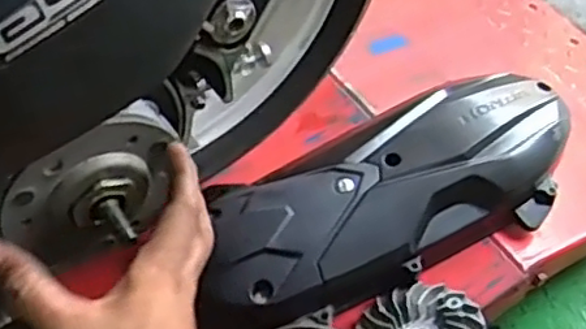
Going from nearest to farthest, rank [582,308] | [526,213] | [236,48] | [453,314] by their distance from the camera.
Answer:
[236,48] < [453,314] < [526,213] < [582,308]

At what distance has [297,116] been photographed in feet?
2.727

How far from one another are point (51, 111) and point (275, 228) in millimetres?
374

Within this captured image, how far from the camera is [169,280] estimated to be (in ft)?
1.347

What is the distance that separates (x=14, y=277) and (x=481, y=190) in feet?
1.475

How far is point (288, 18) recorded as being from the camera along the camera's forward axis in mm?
688

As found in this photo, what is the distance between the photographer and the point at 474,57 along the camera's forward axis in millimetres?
979

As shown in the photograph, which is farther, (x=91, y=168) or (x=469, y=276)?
(x=469, y=276)

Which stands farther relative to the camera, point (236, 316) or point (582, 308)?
point (582, 308)

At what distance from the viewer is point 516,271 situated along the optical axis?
713 millimetres

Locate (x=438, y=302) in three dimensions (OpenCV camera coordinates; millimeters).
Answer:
(133, 126, 682)

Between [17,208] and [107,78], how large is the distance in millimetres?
142

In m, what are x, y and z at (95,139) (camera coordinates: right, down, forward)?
(-0.107, -0.013, 0.436)

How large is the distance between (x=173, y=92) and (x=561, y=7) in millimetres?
849

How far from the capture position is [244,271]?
2.149 ft

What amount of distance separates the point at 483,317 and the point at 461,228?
9.3cm

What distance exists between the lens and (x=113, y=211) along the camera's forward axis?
1.481 ft

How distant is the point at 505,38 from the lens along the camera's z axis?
103.3 cm

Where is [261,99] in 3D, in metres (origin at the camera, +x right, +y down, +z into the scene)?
(-0.027, -0.059, 0.713)

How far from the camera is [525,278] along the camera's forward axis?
71.1 cm

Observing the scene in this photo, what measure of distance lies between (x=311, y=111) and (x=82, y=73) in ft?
1.741

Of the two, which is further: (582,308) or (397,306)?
(582,308)

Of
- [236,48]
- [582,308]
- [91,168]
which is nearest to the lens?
[91,168]
